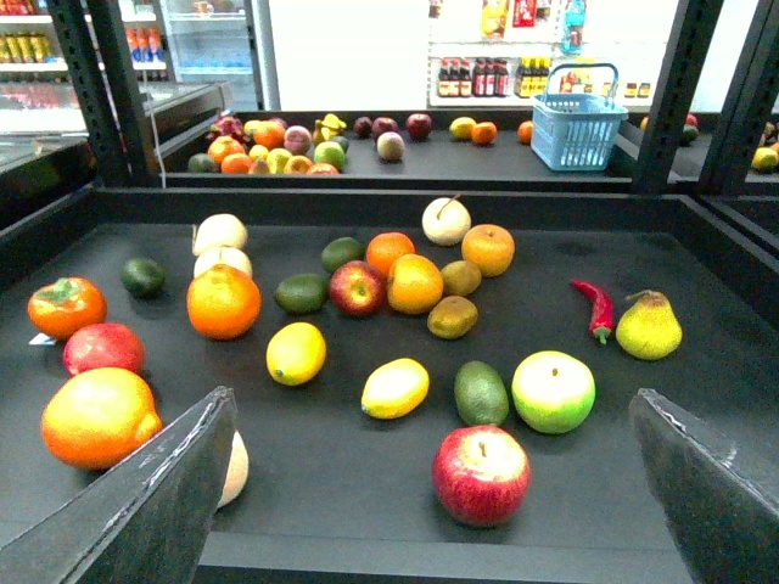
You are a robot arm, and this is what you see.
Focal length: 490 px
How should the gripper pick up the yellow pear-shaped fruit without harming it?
It should close slowly around the widest part of the fruit with light pressure, avoiding the stem.

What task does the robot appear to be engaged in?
It appears to be preparing to pick or sort produce laid out on a dark display surface.

Left/right offset of the avocado at <480, 393> with respect to the end effector?
0.089 m to the right.

Could you work out how far sideways the hand has to go to line up with the green apple at <551, 391>?
0.161 m to the right.

How much reach is still needed along the approach axis to get level with the avocado at <480, 393>?
0.327 m.

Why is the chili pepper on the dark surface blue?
The chili pepper is not blue; it is red.

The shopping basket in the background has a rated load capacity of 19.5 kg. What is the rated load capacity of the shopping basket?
19.5 kg

